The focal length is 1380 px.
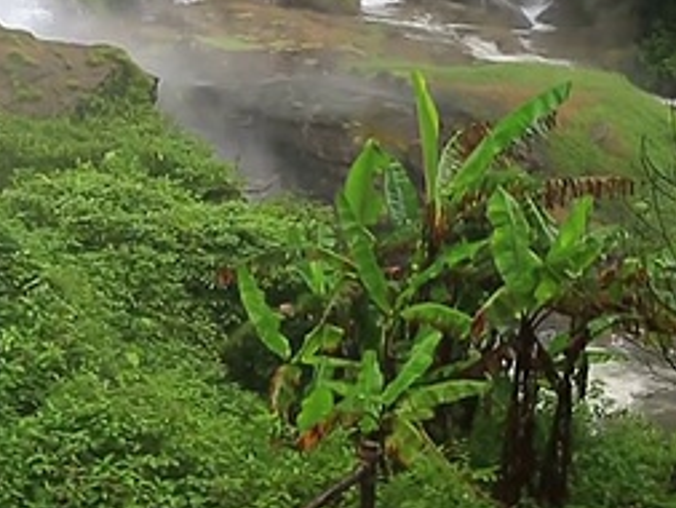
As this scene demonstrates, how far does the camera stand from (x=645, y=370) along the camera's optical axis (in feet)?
35.2

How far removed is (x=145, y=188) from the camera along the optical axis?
9.21m

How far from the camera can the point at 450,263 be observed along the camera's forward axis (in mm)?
5266

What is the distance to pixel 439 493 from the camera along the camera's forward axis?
5484 millimetres

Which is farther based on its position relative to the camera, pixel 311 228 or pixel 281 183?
pixel 281 183

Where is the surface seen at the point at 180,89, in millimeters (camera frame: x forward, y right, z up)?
(14631, -1687, 1760)

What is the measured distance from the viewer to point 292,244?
678cm

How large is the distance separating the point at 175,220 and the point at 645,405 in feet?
12.5

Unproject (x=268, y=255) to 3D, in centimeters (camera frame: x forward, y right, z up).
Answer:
(794, -40, -1)

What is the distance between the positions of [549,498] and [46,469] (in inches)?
82.1

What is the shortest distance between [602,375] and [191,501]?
5.77m

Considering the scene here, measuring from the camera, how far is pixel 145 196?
894 cm

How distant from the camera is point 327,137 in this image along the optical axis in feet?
43.6

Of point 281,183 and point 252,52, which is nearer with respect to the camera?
point 281,183

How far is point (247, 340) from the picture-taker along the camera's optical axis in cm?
735

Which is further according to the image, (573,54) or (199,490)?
(573,54)

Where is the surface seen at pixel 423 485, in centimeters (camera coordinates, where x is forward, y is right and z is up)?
(551, 33, -90)

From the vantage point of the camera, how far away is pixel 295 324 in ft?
24.4

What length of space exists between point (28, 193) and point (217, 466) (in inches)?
142

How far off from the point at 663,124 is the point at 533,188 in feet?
23.2

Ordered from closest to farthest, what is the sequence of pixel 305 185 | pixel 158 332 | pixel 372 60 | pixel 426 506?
pixel 426 506, pixel 158 332, pixel 305 185, pixel 372 60

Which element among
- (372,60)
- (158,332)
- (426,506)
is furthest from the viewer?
(372,60)

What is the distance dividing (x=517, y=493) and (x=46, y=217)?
149 inches
